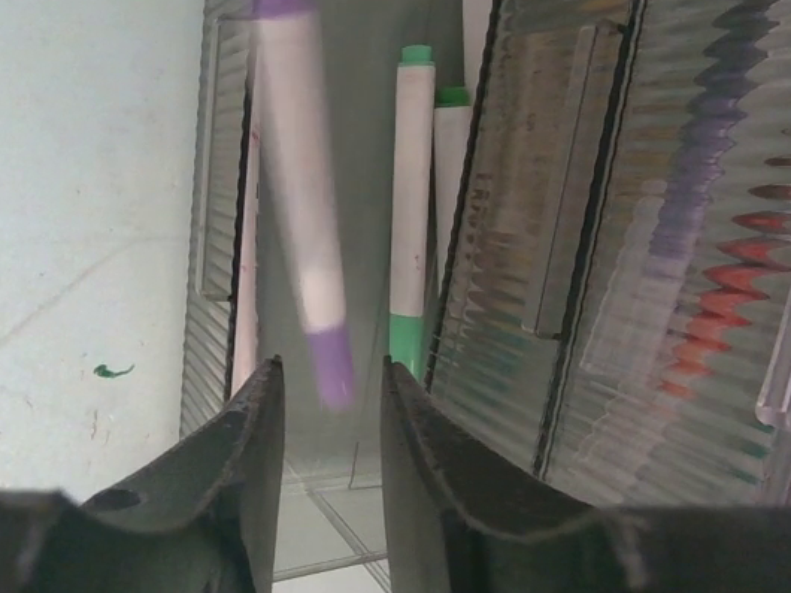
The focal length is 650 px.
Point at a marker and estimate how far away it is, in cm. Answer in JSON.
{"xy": [288, 30], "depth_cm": 21.0}
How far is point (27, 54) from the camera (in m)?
0.183
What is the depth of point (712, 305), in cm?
12.6
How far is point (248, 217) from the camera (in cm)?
16.8
